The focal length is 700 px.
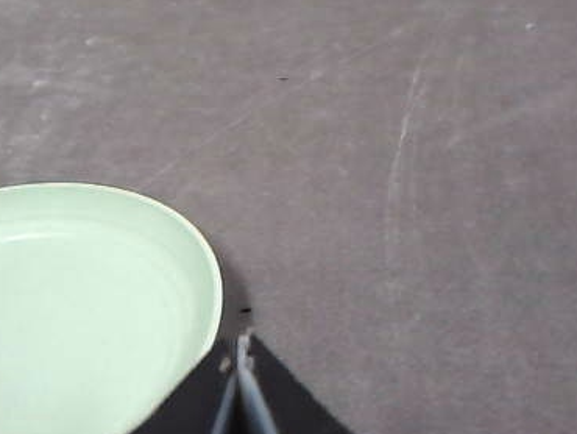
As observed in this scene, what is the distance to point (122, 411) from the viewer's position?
0.263m

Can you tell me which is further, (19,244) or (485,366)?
(19,244)

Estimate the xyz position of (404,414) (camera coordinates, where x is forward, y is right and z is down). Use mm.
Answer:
(263, 43, 73)

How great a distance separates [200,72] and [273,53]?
2.41 inches

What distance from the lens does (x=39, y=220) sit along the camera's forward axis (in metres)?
0.353

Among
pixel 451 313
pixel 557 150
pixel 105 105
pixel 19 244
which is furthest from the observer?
pixel 105 105

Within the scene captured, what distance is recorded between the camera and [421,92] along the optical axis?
47.8 cm

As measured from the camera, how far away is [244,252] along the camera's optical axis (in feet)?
1.139

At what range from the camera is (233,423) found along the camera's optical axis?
113 mm

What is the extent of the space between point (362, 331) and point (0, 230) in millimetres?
189

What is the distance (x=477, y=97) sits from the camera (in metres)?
0.468

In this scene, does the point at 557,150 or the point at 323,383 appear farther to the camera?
the point at 557,150

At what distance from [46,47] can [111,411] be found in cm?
41.7

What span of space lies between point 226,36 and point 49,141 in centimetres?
19.7

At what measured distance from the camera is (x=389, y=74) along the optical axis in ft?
1.663

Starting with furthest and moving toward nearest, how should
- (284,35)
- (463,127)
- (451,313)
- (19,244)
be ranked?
(284,35) > (463,127) > (19,244) > (451,313)

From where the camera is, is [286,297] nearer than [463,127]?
Yes

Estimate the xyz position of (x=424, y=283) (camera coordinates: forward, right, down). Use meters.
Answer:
(0.322, 0.061, 0.030)

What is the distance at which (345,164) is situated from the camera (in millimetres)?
409

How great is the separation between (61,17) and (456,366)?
0.522 metres

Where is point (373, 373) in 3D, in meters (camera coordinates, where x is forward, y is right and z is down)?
(0.279, 0.033, 0.062)

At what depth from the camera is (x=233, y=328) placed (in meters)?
0.304
